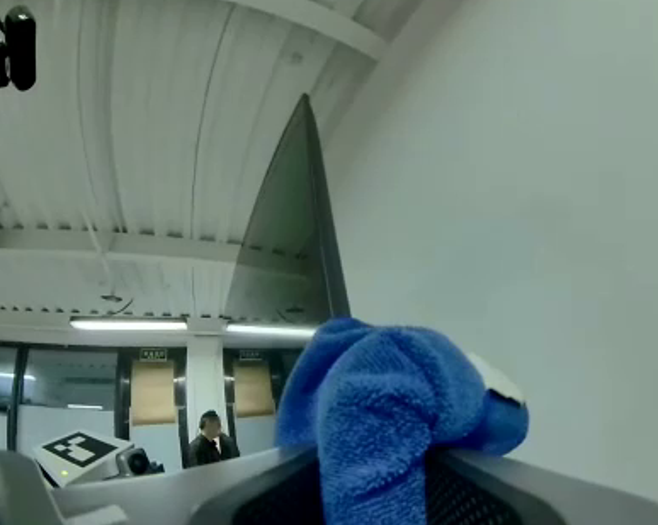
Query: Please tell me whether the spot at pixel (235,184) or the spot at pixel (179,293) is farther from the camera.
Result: The spot at pixel (179,293).
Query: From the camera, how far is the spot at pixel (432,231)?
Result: Approx. 0.662 metres.
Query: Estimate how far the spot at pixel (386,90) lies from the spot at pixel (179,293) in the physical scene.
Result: Approx. 2.776 metres.
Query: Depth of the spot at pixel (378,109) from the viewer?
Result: Approx. 1.027 metres.
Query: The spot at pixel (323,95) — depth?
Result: Approx. 1.399 metres.
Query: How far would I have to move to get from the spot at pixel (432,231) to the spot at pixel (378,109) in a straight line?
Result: Approx. 0.669 metres.
